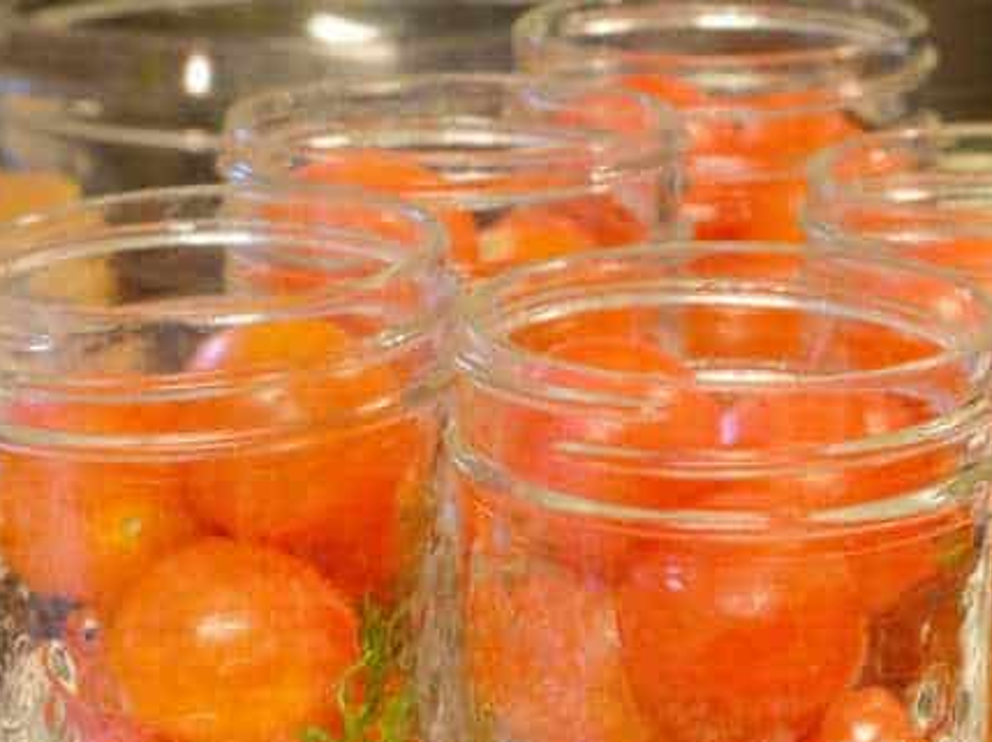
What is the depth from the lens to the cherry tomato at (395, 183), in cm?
71.6
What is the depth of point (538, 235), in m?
0.711
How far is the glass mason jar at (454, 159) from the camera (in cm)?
72.4
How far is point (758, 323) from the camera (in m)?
0.667
